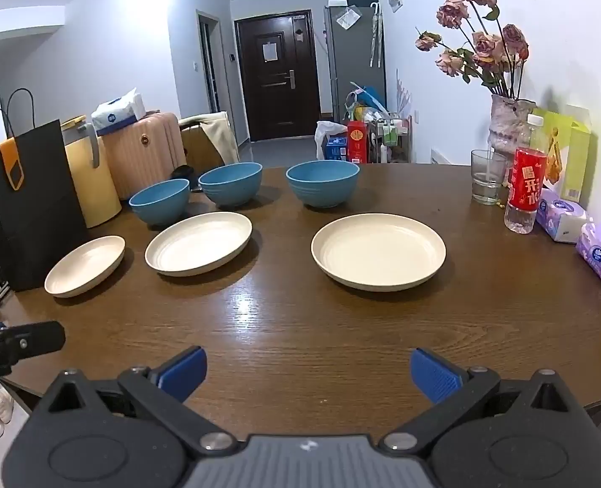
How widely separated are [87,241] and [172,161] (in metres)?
0.332

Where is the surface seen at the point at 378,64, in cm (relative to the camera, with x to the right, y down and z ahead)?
(75.5, -182.2, 271.8)

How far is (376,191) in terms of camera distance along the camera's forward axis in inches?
25.59

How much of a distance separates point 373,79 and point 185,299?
3089 mm

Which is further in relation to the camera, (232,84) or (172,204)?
(232,84)

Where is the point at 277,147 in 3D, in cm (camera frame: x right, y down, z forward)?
(-33.7, -138.6, 436.4)

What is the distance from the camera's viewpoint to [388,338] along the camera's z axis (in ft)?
1.017

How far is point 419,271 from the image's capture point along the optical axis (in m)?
0.387

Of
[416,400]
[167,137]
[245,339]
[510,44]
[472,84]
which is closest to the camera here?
[416,400]

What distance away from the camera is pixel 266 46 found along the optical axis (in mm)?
3913

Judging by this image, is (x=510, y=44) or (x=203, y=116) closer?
(x=510, y=44)

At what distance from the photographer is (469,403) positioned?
0.062 meters

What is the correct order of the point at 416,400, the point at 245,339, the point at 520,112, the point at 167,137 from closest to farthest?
the point at 416,400 → the point at 245,339 → the point at 520,112 → the point at 167,137

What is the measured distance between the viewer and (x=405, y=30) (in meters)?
1.881

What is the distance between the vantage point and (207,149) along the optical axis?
1.026m

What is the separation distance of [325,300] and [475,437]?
330mm

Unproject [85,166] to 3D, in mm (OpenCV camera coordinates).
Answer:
(-576, -222, 680)

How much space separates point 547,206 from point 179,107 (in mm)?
2789

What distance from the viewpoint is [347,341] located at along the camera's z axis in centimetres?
31.4

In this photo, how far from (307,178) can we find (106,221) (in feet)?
1.893

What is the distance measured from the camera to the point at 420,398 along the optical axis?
0.792 feet

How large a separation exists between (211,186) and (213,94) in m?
3.203

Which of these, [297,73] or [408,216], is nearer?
[408,216]
